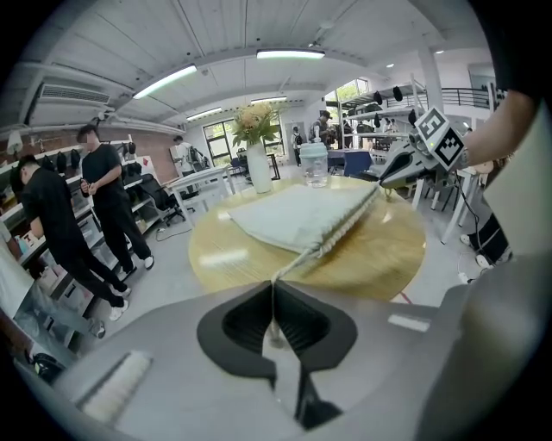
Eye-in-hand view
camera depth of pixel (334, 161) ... 2.67 m
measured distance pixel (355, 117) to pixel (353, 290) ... 3.87 m
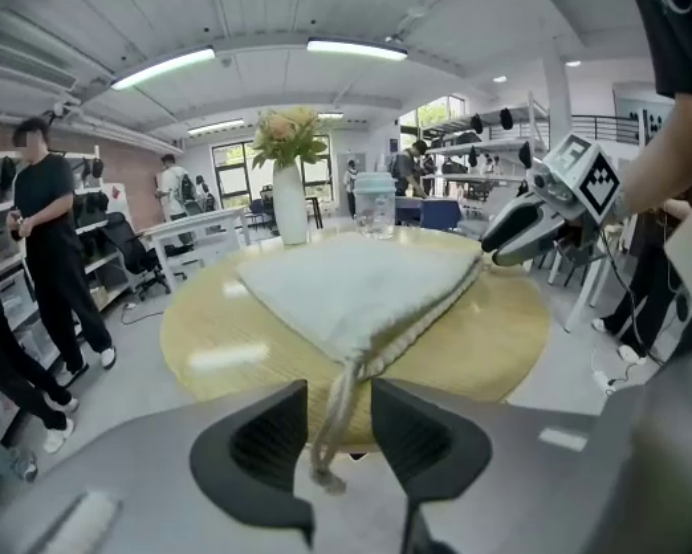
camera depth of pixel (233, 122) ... 3.47 m
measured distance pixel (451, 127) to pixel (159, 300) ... 4.92 m
